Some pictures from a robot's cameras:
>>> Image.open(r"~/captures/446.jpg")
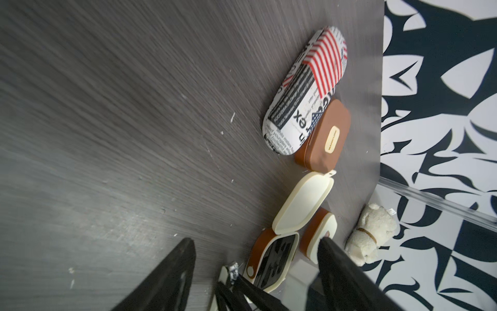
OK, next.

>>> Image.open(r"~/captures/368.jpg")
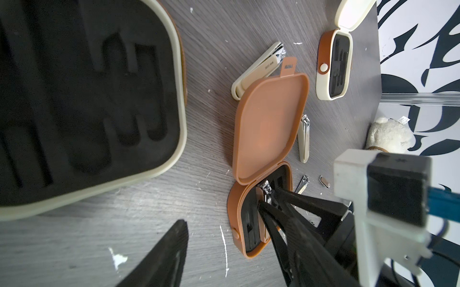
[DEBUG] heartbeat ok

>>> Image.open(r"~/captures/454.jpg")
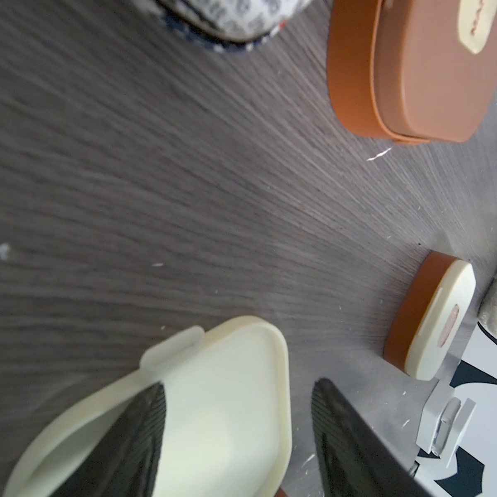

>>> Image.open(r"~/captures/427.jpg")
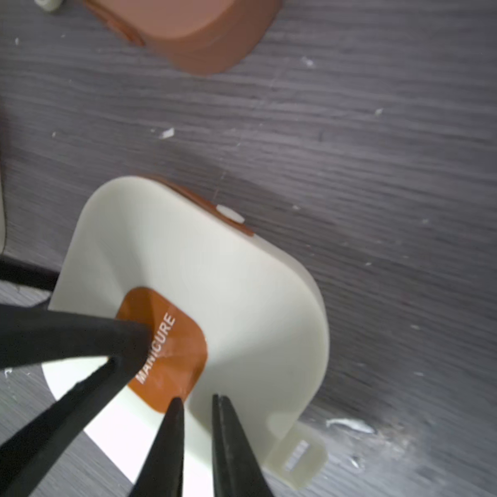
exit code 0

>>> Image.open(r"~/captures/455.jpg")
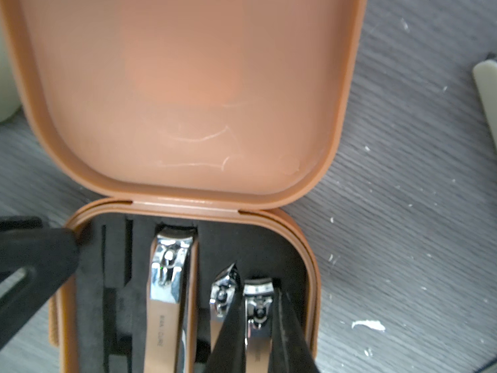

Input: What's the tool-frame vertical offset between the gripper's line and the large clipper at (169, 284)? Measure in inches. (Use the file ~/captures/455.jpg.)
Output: Up: 0.5 inches
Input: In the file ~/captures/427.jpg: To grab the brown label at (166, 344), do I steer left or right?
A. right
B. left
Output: B
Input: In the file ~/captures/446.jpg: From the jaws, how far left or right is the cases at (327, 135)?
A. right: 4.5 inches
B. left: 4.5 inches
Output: A
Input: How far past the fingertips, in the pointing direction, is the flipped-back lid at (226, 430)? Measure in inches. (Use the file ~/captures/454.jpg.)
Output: 0.5 inches
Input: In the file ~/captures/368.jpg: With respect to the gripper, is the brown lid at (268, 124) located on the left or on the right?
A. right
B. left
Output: A
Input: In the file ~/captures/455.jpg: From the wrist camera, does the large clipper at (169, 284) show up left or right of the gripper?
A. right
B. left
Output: B
